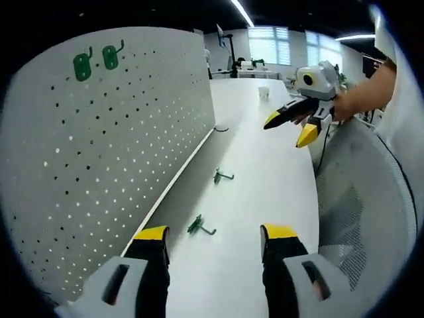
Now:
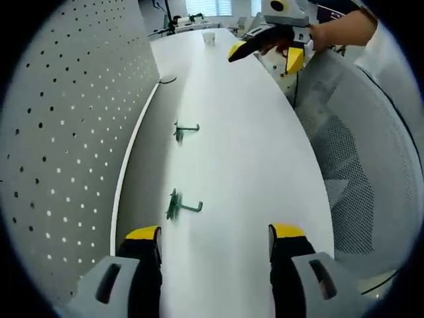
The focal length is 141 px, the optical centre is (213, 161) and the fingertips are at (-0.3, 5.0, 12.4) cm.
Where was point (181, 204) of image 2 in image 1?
[201, 225]
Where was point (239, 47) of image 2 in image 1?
[274, 117]
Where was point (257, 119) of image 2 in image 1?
[279, 179]
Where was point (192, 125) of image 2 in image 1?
[229, 174]
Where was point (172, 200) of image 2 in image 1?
[196, 221]
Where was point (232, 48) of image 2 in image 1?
[269, 117]
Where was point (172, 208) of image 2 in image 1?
[194, 226]
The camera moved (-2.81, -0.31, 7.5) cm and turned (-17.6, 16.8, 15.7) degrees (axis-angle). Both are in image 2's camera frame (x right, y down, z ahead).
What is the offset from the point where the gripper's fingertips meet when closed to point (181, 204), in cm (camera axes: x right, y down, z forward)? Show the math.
Same point in image 1: (201, 225)
Lens distortion: too large to triangulate
Estimated depth ≈ 19.0 cm
Right of the camera ≈ -4.6 cm
Down from the camera ≈ 6.0 cm
Offset = (right, down, depth) - fingertips = (-4.6, 6.0, 19.0) - (-0.3, 5.0, 12.4) = (-4.3, 1.0, 6.6) cm
If I closed now, would that point be between the fingertips? no
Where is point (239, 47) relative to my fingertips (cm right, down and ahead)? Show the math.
Same point in image 1: (274, 117)
Lens distortion: noticeable, but triangulation still works here
With the camera's turn undone = (274, 117) rotated by (17.6, -16.8, -15.7) degrees = (214, 57)
Disparity in x = 214 - 239 = -25 px
Pixels from centre = 214 - 213 = 1 px
Depth = (focal length * move right - pixels from centre * move ahead) / disparity = (141 * (-2.81) - 1 * 7.5) / (-25) = (-396.21 - 7.5) / (-25) = -403.71 / (-25) = 16.1 cm
Right of the camera ≈ 4.0 cm
Down from the camera ≈ -17.7 cm
Offset = (right, down, depth) - fingertips = (4.0, -17.7, 16.1) - (-0.3, 5.0, 12.4) = (4.3, -22.7, 3.7) cm
If I closed now, would that point be between the fingertips? no
